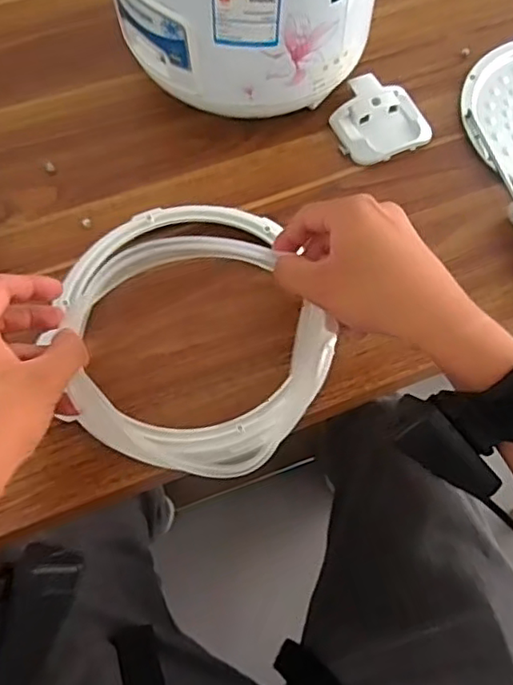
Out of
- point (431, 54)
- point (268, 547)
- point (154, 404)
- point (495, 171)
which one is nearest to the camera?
point (154, 404)

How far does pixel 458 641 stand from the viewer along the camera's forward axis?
48.6cm

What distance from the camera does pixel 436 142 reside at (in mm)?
505

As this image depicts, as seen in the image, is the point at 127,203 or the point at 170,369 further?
the point at 127,203

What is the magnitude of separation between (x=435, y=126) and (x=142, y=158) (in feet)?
0.825

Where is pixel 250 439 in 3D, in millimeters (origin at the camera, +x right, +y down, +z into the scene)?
(-3, 63, 395)

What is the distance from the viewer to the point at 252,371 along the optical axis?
0.430m

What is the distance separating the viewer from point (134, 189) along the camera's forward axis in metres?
0.494

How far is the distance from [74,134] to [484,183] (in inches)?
13.60

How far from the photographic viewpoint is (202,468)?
1.261 feet

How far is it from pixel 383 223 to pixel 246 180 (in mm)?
195

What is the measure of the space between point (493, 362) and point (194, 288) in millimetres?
229

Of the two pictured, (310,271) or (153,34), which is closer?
(310,271)

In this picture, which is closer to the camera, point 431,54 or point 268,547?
point 431,54

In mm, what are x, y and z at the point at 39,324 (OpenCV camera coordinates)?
(-136, -12, 390)

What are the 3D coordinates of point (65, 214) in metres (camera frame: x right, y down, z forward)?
(-0.150, -0.102, 0.487)

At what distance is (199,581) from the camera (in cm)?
106.4

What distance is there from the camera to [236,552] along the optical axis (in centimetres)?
109.0

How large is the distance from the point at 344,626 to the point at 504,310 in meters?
0.319

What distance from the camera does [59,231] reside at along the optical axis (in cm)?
48.0

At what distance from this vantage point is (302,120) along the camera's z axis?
52.1 cm

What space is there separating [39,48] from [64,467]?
403 millimetres

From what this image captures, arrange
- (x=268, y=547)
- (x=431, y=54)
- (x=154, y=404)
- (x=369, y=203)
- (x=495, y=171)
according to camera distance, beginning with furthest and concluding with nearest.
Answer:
(x=268, y=547) → (x=431, y=54) → (x=495, y=171) → (x=154, y=404) → (x=369, y=203)
